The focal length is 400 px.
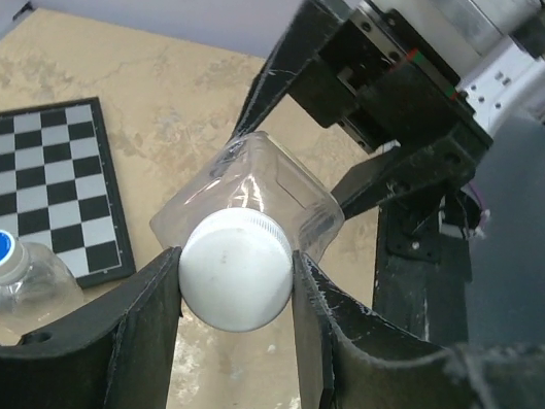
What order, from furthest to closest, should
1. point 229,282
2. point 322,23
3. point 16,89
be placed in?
point 16,89 > point 322,23 > point 229,282

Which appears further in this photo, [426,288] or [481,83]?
[426,288]

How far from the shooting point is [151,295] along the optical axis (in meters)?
0.101

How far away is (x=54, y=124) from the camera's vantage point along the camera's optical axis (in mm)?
567

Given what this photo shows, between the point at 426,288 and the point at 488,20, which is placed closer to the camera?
the point at 488,20

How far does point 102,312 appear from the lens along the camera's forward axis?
0.289ft

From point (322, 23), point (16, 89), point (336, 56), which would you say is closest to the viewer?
point (322, 23)

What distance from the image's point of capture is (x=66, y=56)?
0.692 m

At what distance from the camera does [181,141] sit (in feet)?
1.987

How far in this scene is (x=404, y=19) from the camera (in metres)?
0.187

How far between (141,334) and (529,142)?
2.538 feet

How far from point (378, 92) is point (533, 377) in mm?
199

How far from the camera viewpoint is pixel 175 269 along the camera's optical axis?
0.430 feet

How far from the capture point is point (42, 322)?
299mm

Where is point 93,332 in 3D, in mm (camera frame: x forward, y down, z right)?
(77, 25, -35)

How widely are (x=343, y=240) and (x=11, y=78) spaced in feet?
1.951

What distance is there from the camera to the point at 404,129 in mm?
223

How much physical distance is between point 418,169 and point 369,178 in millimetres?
30

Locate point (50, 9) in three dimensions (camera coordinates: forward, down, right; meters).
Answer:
(0.797, -0.403, -0.458)

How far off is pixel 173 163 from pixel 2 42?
1.404 feet

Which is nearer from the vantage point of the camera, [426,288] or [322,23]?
[322,23]

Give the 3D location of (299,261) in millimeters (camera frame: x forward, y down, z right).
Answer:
(132, 18, 9)

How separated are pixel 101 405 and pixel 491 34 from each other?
16.0 centimetres
